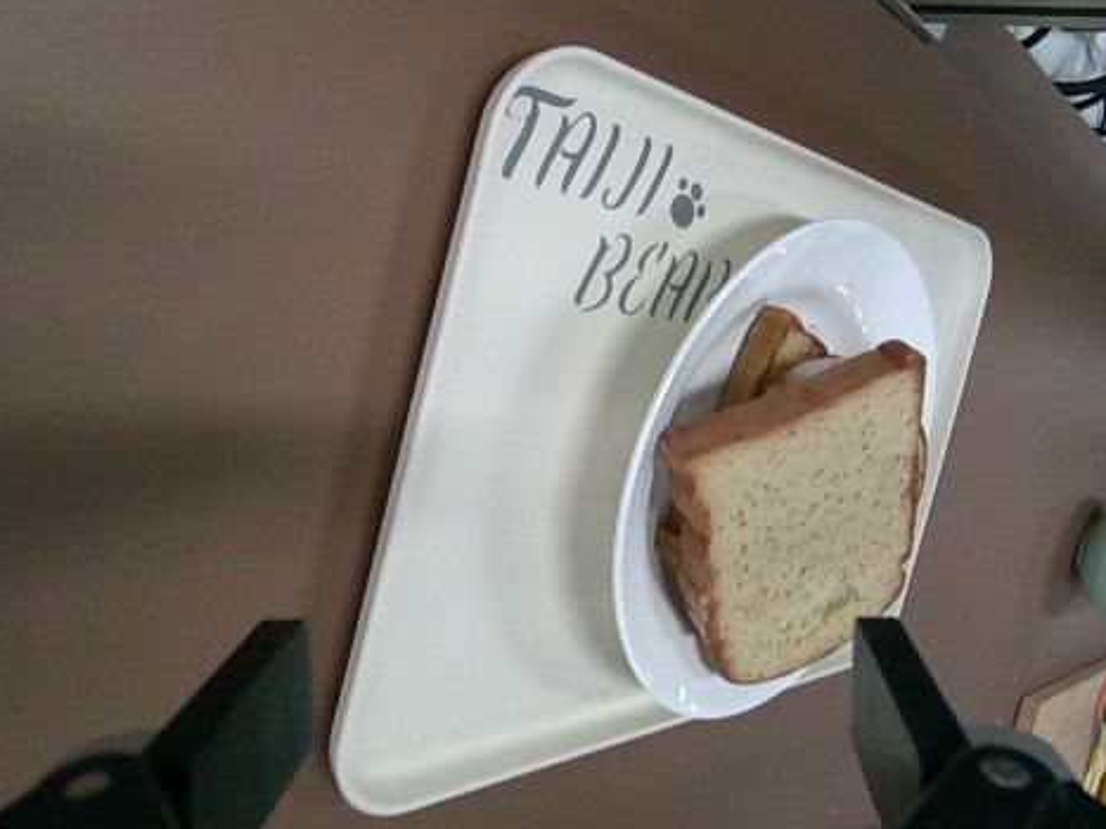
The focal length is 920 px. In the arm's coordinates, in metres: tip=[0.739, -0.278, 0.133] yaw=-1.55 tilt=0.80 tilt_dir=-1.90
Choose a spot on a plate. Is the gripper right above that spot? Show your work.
Plate: at (837, 273)
Going straight down, the gripper lands at: (264, 400)
Offset right in the image ≈ 0.249 m
Offset up in the image ≈ -0.018 m (as if seen from straight overhead; perspective puts the point's pixel above the landing spot)
Image right, in the arm's axes = (cos(yaw), sin(yaw)) = (cos(-1.55), sin(-1.55)) = (0.021, -1.000)
Image up, in the arm's axes = (-sin(yaw), cos(yaw)) = (1.000, 0.021)
Move = offset right × image right + offset up × image up = 0.249 × (0.021, -1.000) + (-0.018) × (1.000, 0.021) = (-0.013, -0.249) m
Goal = tip + move = (0.739, -0.278) + (-0.013, -0.249) = (0.726, -0.527) m
Distance to move = √((-0.013)² + (-0.249)²) = 0.249 m
Lined up (within 0.02 m)? 0.249 ≥ 0.02, so no
